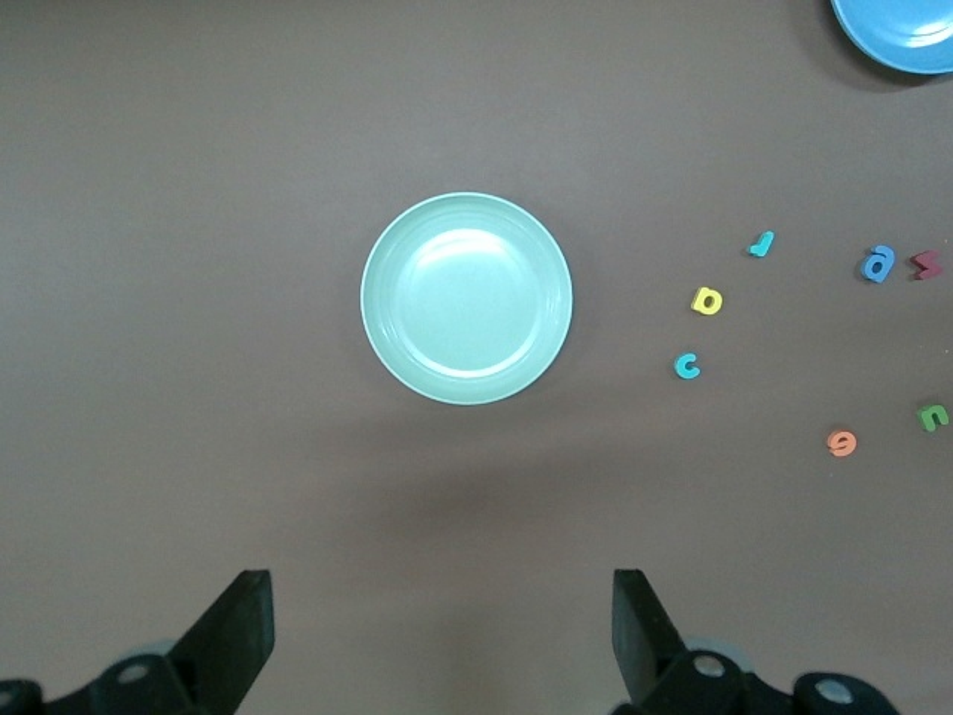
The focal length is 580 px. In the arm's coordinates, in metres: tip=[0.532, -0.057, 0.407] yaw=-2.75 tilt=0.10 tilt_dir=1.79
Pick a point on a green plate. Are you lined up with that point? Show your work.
Green plate: at (465, 298)
Where the gripper would land: (477, 352)
Gap right in the picture ~ -0.011 m
Gap up in the picture ~ 0.052 m
Picture right, in the arm's axes = (cos(yaw), sin(yaw)) = (cos(-2.75), sin(-2.75)) = (-0.924, -0.382)
Picture up, in the arm's axes = (-sin(yaw), cos(yaw)) = (0.382, -0.924)
Move = gap right * picture right + gap up * picture up = -0.011 * (-0.924, -0.382) + 0.052 * (0.382, -0.924) = (0.030, -0.044) m
Goal = tip + move = (0.532, -0.057) + (0.030, -0.044) = (0.562, -0.101) m
Distance to move = sqrt(0.030**2 + (-0.044)**2) = 0.053 m
Lined up (within 0.02 m)? 0.053 >= 0.02, so no
